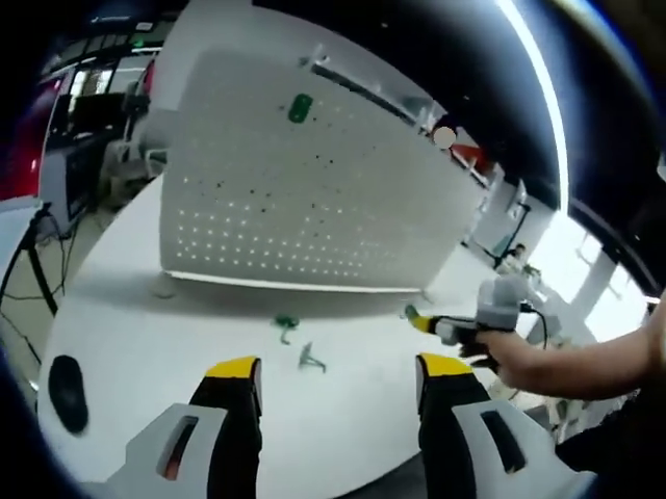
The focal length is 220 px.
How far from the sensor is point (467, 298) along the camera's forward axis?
788 mm

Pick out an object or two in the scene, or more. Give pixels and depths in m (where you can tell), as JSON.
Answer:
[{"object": "white table", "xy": [134, 333]}, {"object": "white perforated mounting plate", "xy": [312, 199], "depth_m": 0.348}, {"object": "hook", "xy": [412, 311]}]

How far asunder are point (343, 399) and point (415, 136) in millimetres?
451

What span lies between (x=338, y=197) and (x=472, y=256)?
5.871ft

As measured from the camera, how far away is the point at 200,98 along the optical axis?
7.53 inches

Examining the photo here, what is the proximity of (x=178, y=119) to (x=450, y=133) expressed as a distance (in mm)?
3642

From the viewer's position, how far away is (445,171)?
41.7 centimetres

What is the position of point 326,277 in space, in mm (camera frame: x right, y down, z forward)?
(-21, 47, 462)

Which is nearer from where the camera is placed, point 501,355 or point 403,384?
point 501,355

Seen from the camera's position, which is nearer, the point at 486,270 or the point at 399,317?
the point at 399,317

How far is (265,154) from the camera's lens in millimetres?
277

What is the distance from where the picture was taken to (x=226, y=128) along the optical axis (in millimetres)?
233

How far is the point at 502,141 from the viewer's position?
2.88 meters

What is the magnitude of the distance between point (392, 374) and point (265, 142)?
423mm

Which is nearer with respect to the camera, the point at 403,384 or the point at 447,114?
the point at 403,384

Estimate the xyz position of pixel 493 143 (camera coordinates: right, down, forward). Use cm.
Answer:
(310.2, -218.2, 312.9)

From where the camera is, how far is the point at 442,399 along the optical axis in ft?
0.20

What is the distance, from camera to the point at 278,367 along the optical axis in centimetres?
27.8
